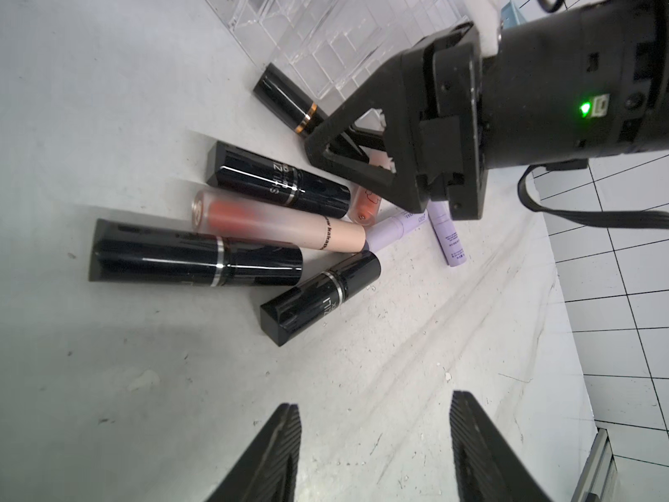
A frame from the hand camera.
- fingertip-to-lavender tube seen at <450, 243> lateral offset: Right 84 mm.
- fingertip-to-marble lateral offset: Left 82 mm.
- the marble up/down offset (gripper frame): Up 7 mm.
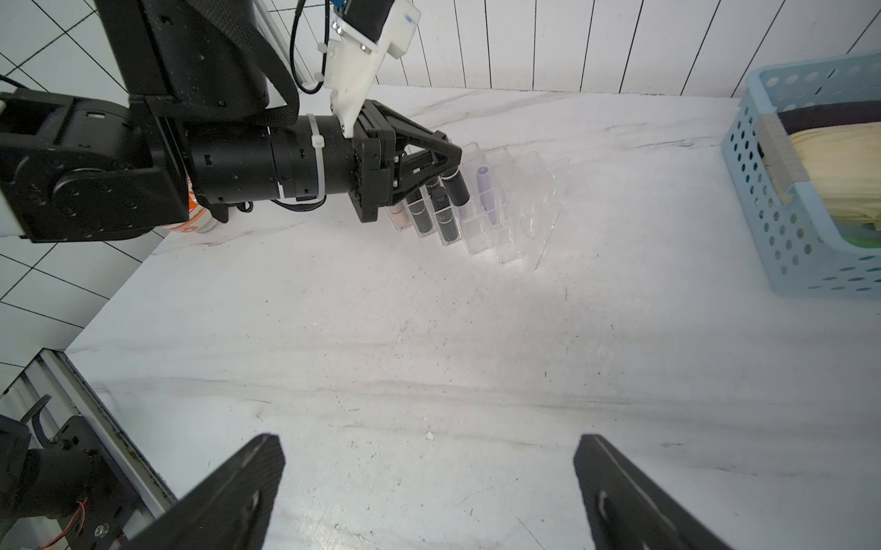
- fingertip-to-marble lateral offset: Left 132 mm.
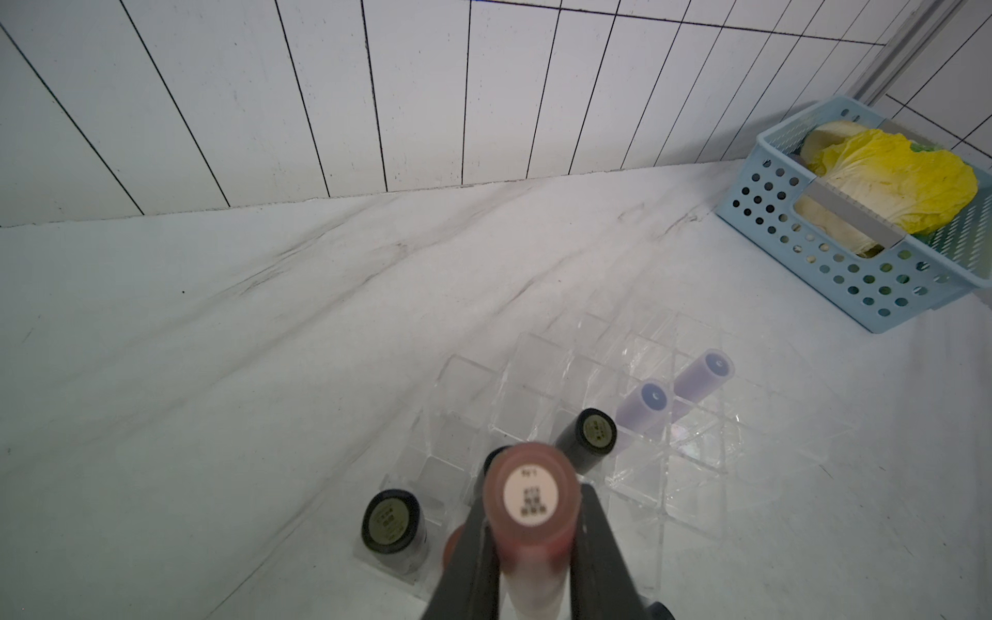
- fingertip-to-light-blue basket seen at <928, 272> lateral offset: Right 332 mm.
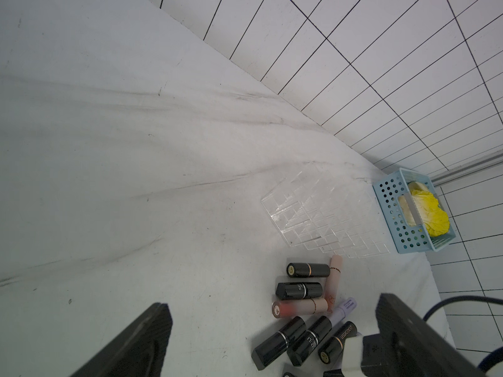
- fingertip-to-marble lateral offset: Left 151 mm.
